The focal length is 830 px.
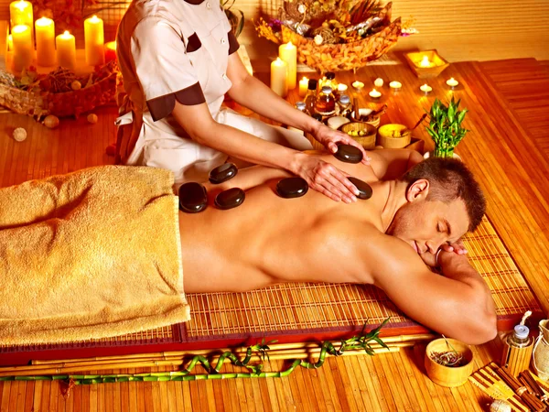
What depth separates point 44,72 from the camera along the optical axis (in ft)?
14.5

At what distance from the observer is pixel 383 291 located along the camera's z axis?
3.08 meters

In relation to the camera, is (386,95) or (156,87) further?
(386,95)

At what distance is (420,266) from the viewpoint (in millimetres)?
2754

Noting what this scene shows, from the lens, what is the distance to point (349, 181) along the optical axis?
2.87 metres

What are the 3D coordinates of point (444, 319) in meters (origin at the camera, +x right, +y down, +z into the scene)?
(0.57, 0.38, 2.78)

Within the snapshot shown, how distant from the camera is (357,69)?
4.72 meters

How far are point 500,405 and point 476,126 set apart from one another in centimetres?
190

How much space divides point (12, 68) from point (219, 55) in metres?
1.60

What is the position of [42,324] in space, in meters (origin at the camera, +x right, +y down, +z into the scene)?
(-0.78, 0.40, 2.77)

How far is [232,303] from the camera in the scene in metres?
3.02

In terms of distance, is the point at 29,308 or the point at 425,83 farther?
the point at 425,83

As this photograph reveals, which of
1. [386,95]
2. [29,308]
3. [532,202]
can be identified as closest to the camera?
[29,308]

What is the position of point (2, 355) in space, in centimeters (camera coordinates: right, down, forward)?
(-93, 51, 282)

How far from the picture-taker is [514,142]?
13.7ft

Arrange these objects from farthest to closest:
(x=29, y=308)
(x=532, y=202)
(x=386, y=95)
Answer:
(x=386, y=95) → (x=532, y=202) → (x=29, y=308)

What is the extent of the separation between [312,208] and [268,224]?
0.53ft

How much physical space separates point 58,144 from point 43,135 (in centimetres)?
12

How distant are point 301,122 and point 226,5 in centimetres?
161

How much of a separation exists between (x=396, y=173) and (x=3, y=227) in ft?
4.87

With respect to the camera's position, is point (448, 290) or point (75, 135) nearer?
point (448, 290)

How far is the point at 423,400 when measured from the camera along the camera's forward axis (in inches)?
111

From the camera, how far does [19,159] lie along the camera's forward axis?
13.1ft
